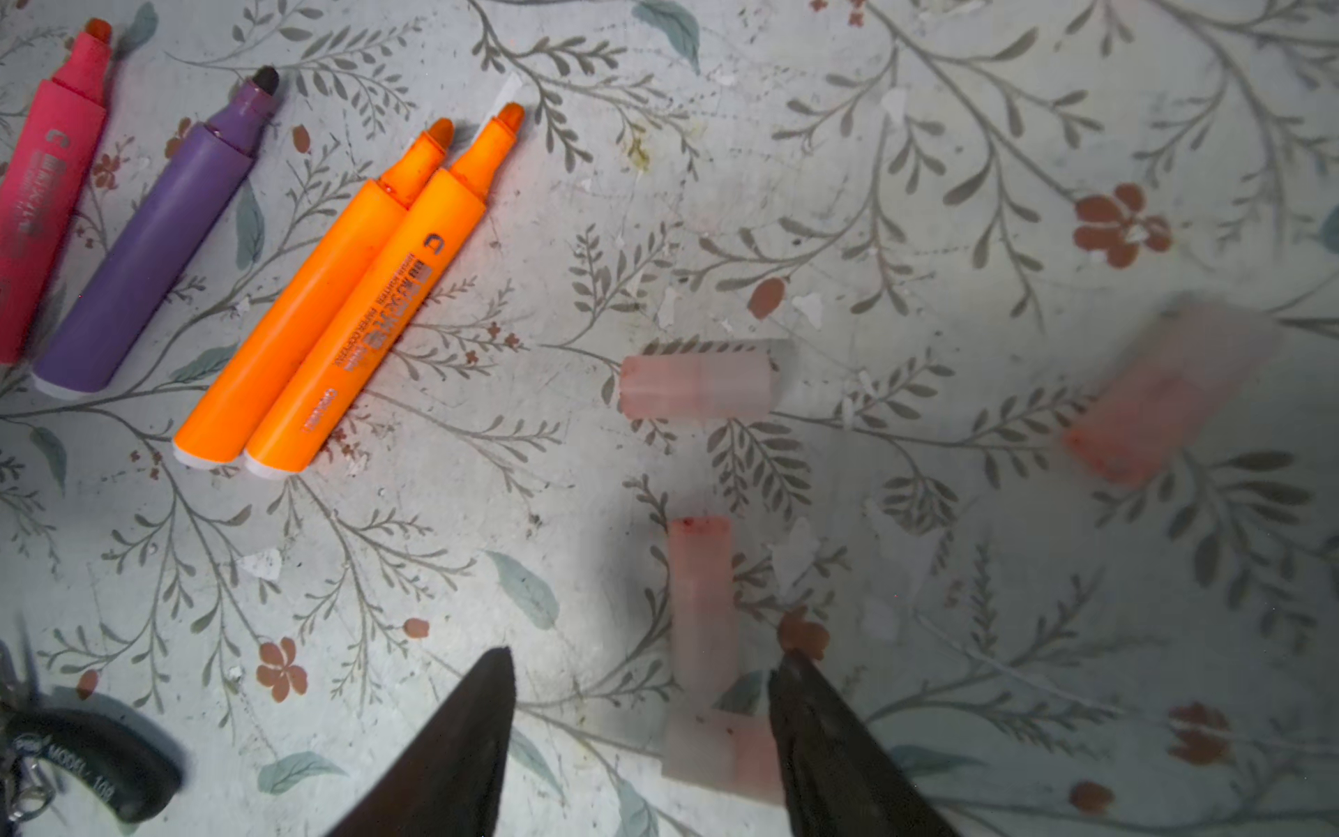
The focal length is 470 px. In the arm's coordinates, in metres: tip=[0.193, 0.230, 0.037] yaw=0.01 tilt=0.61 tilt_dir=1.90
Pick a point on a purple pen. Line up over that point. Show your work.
Purple pen: pixel (159, 238)
Where the gripper would land: (663, 628)
Gap right in the picture ≈ -0.159 m
Gap up in the picture ≈ 0.107 m
Picture right, in the arm's axes = (cos(yaw), sin(yaw)) = (cos(0.01), sin(0.01)) = (1.000, 0.010)
Picture up, in the arm's axes = (-sin(yaw), cos(yaw)) = (-0.010, 1.000)
Move = gap right * picture right + gap up * picture up = -0.159 * (1.000, 0.010) + 0.107 * (-0.010, 1.000) = (-0.160, 0.105) m
Target = tip + move = (0.193, 0.230) + (-0.160, 0.105) = (0.033, 0.335) m
Distance to move = sqrt((-0.160)^2 + 0.105^2) = 0.191 m
Lined up to begin with (within 0.02 m)? 0.191 >= 0.02, so no
